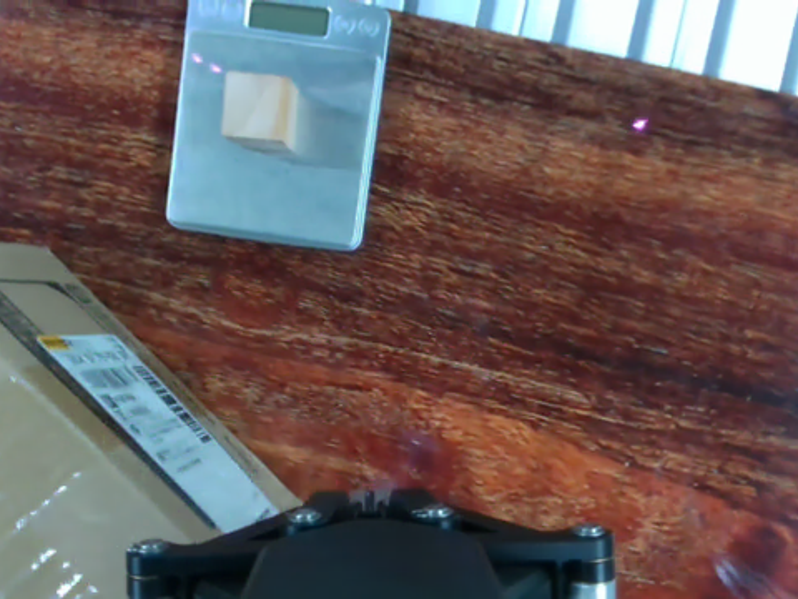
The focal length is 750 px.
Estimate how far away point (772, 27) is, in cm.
39.1
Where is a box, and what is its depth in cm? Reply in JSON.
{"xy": [42, 448], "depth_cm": 26.7}
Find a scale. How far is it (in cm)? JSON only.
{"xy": [286, 59], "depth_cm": 39.5}
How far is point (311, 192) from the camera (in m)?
0.396
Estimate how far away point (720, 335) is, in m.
0.398
